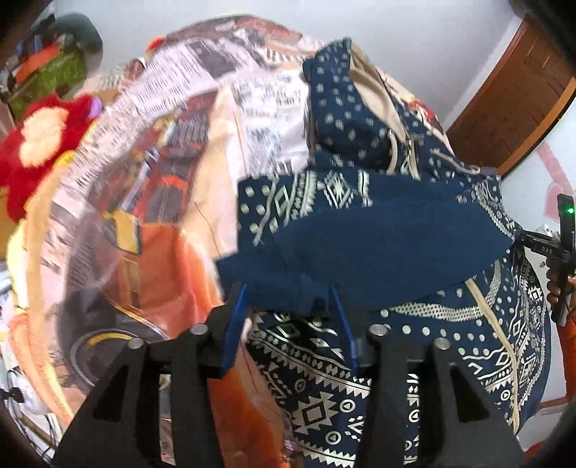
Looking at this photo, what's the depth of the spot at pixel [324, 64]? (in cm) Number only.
26.2
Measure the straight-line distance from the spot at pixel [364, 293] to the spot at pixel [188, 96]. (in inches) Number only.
15.7
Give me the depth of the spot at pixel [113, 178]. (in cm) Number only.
16.7
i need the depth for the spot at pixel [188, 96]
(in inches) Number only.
12.0
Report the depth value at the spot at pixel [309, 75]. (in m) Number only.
0.283
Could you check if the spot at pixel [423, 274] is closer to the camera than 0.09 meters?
No.
